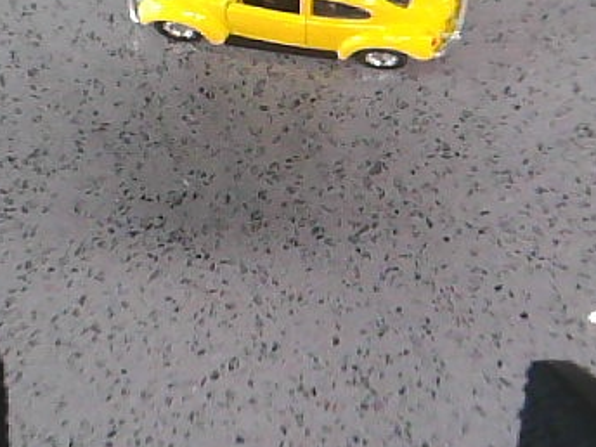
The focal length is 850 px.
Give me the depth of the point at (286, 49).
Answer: I'd say 285 mm.
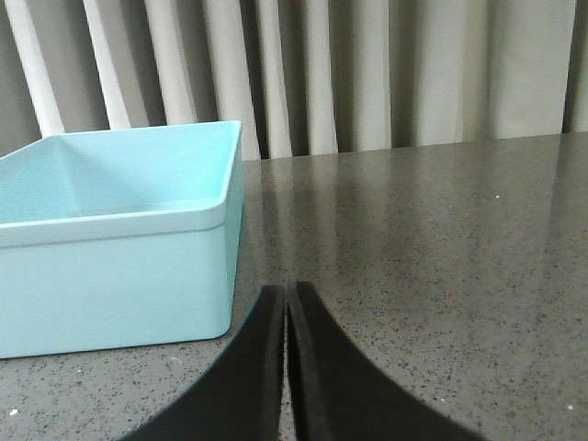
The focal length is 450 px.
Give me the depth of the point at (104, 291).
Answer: I'd say 288 mm.
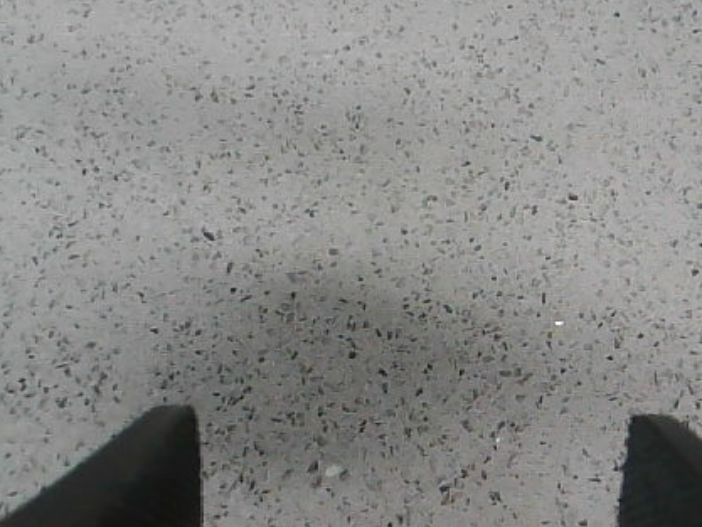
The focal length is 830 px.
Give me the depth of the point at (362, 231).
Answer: I'd say 265 mm.
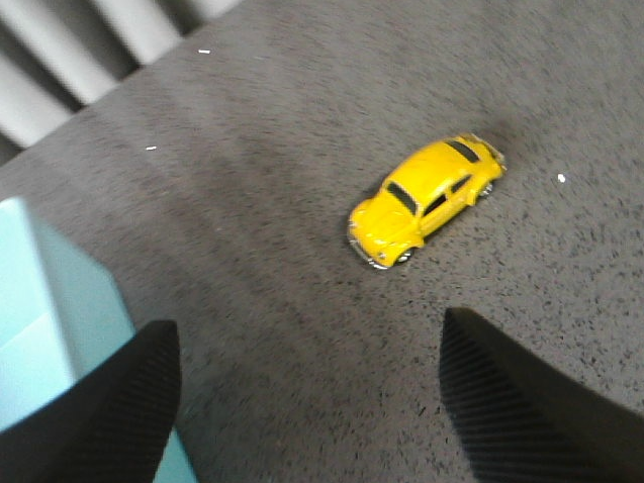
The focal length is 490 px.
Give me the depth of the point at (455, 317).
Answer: I'd say 105 mm.
